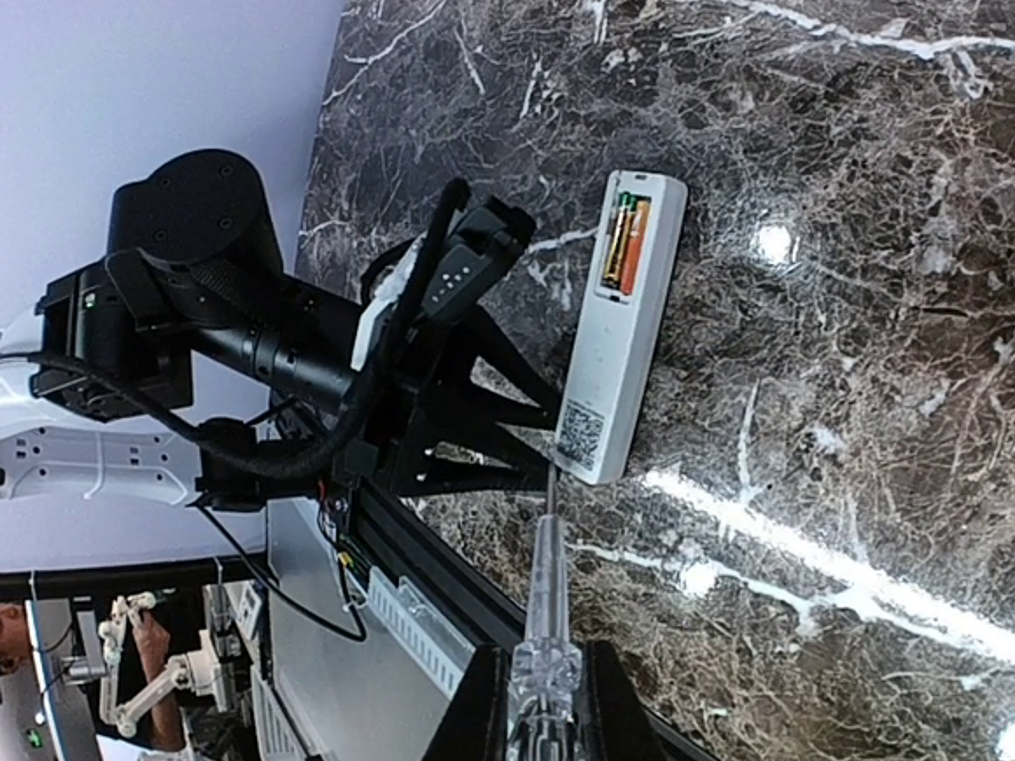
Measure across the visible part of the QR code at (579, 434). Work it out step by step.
Real size ≈ 2.7 cm
Opposite edges: (572, 461), (587, 410)
Size in the image = sqrt((587 - 572)^2 + (461 - 410)^2) = 53 px
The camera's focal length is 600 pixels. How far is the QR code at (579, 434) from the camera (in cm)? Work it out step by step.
Depth = focal length * real size / size in the image = 600 * 2.7 / 53 = 30.6 cm
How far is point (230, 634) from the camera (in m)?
1.10
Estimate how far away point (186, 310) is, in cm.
23.2
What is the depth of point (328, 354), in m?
0.26
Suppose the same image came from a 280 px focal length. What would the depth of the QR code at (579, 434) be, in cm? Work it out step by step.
Depth = focal length * real size / size in the image = 280 * 2.7 / 53 = 14.3 cm
